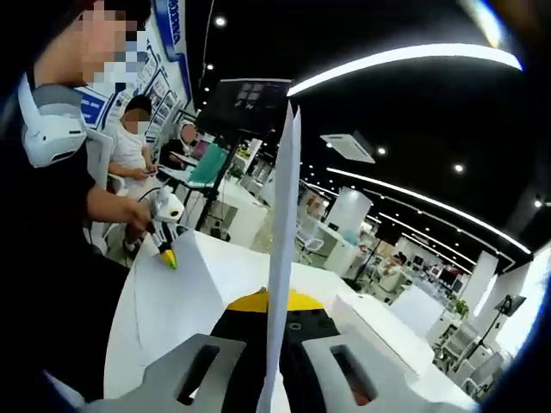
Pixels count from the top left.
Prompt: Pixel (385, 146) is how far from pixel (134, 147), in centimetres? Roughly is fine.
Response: 380cm

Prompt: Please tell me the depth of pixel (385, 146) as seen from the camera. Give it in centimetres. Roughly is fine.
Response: 290cm

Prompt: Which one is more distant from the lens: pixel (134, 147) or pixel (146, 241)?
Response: Pixel (134, 147)

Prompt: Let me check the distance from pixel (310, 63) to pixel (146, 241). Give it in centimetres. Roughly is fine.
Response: 277cm

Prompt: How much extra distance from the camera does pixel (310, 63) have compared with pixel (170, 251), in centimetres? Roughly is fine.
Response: 155cm

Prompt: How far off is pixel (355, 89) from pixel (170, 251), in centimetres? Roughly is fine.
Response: 286cm

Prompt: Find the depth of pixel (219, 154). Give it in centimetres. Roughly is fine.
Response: 100cm

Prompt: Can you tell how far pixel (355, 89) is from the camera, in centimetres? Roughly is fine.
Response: 203cm

